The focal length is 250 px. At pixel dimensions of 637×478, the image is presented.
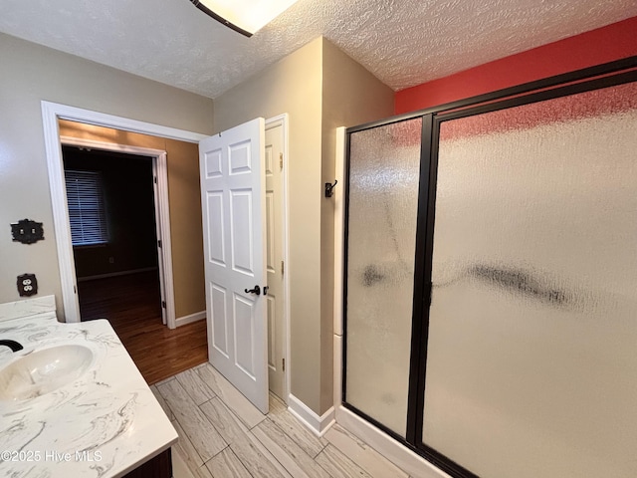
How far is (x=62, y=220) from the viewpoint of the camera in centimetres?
150

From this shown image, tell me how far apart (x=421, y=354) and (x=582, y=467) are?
646 millimetres

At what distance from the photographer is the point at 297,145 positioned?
1527 mm

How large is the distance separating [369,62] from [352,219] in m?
1.01

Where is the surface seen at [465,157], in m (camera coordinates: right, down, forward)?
(0.65, -0.36, 1.10)

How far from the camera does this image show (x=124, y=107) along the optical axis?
1.69 m

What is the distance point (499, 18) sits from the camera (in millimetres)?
1201

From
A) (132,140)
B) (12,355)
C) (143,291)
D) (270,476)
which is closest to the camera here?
(12,355)

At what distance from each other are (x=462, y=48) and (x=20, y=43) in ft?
7.95

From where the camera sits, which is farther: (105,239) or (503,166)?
(105,239)

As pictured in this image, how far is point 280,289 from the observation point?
1.78 meters

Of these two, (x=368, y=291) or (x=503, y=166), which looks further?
(x=368, y=291)

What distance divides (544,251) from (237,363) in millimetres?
1987

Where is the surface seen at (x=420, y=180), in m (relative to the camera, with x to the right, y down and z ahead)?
(0.50, -0.28, 1.23)

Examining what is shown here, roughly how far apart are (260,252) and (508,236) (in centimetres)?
127

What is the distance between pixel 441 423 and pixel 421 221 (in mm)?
1033

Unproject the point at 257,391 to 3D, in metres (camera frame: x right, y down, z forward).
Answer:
(-0.43, 1.06, 1.75)

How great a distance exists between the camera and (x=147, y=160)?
4.84 m

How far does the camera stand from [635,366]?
33.1 inches

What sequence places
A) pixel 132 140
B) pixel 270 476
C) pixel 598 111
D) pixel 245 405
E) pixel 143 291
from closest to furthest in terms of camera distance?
pixel 598 111 → pixel 270 476 → pixel 245 405 → pixel 132 140 → pixel 143 291

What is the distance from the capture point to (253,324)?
1714mm

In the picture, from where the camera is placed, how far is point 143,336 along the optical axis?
2.77 m

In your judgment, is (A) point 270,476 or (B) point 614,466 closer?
(B) point 614,466
